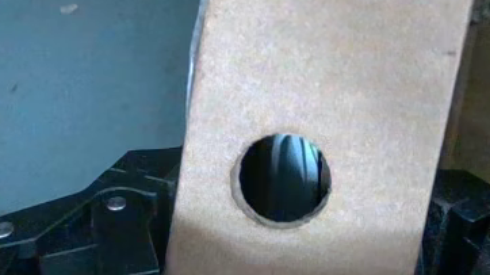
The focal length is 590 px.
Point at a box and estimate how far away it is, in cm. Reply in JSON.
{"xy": [336, 33], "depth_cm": 11.3}
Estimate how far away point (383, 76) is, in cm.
11.3
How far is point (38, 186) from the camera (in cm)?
30.8
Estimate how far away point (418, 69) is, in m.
0.113
